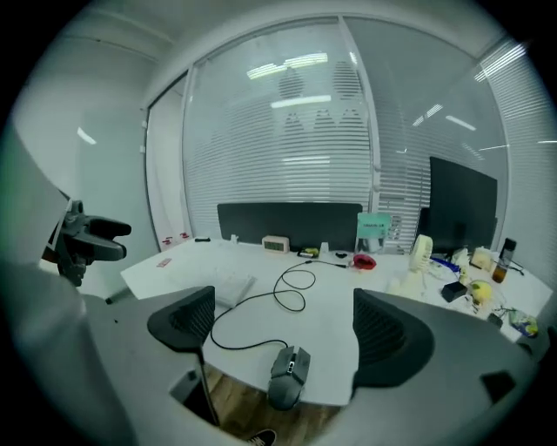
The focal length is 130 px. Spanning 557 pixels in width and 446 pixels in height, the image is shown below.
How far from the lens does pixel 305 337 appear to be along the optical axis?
0.252 m

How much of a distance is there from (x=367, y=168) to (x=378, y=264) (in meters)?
0.461

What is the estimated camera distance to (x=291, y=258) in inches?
24.69

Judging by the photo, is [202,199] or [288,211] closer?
[288,211]

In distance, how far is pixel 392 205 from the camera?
539 millimetres

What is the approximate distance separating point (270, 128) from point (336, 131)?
0.363 m

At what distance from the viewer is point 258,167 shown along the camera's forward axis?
0.733m

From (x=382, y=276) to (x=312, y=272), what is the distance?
0.941 feet

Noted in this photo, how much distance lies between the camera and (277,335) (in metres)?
0.261

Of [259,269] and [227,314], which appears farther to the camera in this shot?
[259,269]

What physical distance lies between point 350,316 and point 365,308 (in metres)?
0.335

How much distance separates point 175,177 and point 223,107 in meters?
0.896

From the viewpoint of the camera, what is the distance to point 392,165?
503mm

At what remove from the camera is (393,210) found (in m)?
0.542

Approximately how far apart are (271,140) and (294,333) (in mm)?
846

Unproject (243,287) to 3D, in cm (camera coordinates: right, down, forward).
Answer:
(-11.5, 20.5, 39.4)

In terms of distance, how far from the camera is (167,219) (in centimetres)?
163.3

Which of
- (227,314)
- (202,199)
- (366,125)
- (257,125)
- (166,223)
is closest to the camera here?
(227,314)

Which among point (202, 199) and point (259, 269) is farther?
point (202, 199)

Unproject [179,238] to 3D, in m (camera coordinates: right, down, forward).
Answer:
(-1.549, 0.215, 1.773)

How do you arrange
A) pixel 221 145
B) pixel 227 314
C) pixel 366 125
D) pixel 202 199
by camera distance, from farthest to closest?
pixel 202 199 > pixel 221 145 > pixel 366 125 > pixel 227 314

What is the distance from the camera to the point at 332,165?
608 mm

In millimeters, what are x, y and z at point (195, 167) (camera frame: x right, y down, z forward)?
(-655, -445, 888)
